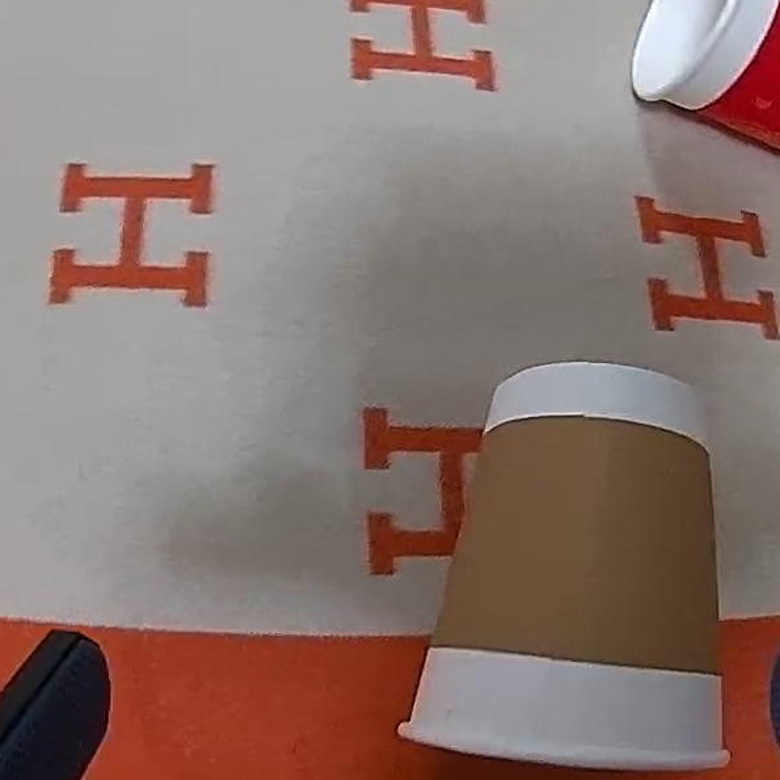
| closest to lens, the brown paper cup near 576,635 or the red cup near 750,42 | brown paper cup |
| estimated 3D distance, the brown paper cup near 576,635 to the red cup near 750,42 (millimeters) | 165 |
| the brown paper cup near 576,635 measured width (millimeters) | 55 |
